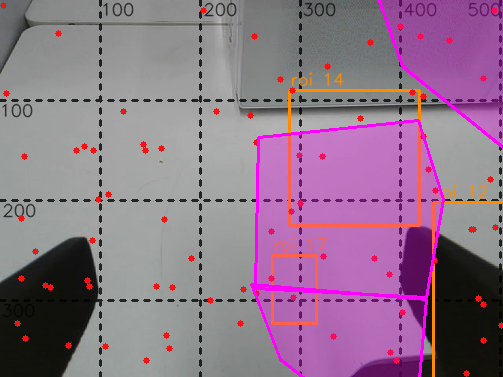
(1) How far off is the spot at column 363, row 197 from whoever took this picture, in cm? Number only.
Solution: 45.5
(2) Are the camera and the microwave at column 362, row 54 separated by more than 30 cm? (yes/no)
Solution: yes
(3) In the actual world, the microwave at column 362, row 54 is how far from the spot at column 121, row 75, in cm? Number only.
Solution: 34.8
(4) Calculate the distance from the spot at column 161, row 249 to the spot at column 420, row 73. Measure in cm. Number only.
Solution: 39.7
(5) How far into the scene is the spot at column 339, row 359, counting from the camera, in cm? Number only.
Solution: 33.7
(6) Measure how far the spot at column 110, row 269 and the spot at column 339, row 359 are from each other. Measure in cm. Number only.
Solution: 22.7
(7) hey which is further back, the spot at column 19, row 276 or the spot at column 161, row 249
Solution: spot at column 161, row 249
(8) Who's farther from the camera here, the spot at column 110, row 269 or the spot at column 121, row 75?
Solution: spot at column 121, row 75
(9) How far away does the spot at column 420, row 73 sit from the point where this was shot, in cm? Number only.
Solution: 51.7
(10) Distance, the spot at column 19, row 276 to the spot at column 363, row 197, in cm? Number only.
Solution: 40.7
